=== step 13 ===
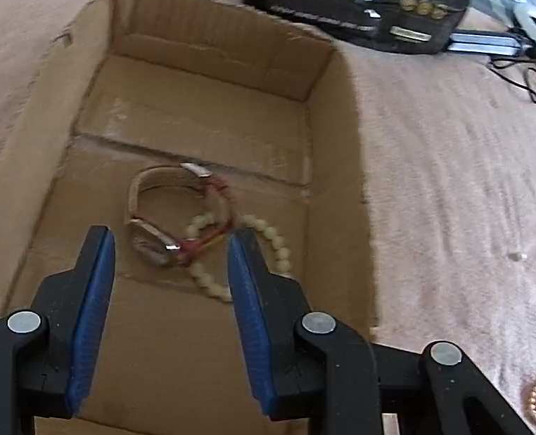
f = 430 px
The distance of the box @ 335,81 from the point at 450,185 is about 13.9 centimetres.
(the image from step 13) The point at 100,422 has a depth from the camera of 18.1 centimetres.
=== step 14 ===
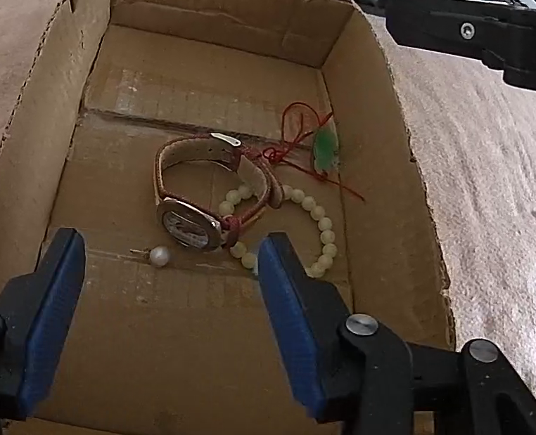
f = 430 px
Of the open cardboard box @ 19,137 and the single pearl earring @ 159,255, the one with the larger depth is the single pearl earring.
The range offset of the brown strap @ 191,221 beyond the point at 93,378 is 3.0 centimetres.
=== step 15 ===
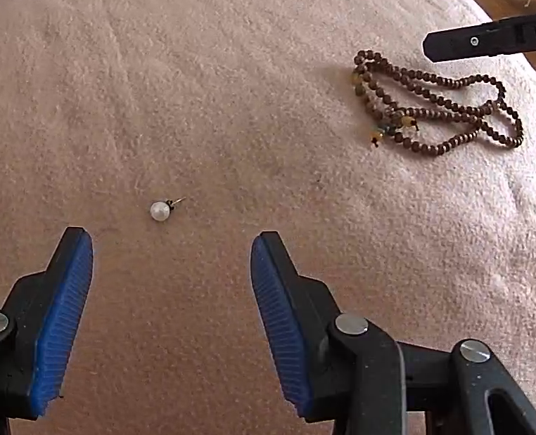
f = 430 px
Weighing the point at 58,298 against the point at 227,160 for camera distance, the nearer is the point at 58,298.
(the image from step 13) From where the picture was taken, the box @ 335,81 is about 27.5 centimetres away.
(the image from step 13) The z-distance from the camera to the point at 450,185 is 33.7 centimetres.
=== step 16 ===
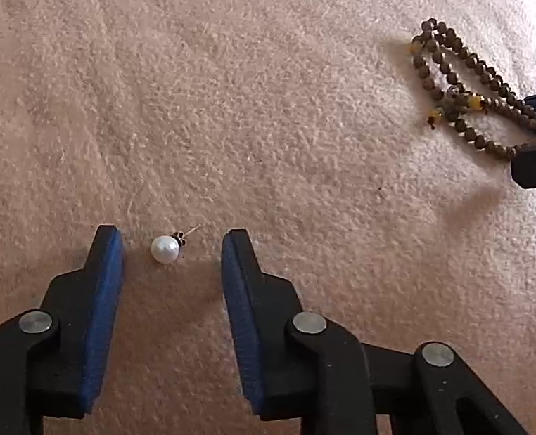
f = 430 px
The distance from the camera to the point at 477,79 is 21.3 centimetres.
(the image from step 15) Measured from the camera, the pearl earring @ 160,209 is 18.2 centimetres away.
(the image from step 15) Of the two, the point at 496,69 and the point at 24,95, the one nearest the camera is the point at 24,95.
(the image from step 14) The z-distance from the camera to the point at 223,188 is 22.3 centimetres.
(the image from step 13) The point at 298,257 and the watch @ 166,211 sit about 8.1 centimetres from each other.
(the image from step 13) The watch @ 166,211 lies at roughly 24.1 centimetres from the camera.
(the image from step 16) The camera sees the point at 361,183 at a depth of 15.9 centimetres.
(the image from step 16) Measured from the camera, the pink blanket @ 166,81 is 15.3 centimetres away.
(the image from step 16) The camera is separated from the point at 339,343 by 8.0 centimetres.
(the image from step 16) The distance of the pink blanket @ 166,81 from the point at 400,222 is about 10.2 centimetres.
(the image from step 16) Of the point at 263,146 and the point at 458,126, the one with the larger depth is the point at 458,126.
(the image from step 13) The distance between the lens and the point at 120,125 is 25.5 centimetres.
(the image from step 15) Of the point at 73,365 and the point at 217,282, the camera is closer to the point at 73,365.
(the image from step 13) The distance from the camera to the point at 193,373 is 20.6 centimetres.
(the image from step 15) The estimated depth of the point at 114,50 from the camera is 21.8 centimetres.
